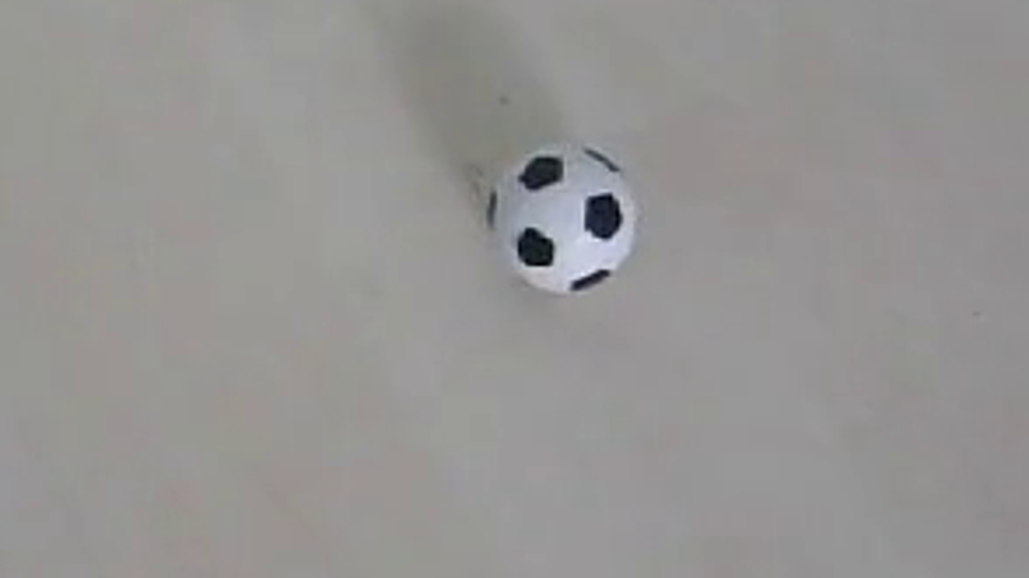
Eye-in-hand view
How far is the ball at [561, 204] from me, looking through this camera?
It's roughly 15.6 inches from the lens.

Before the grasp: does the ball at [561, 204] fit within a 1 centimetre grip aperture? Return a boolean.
false

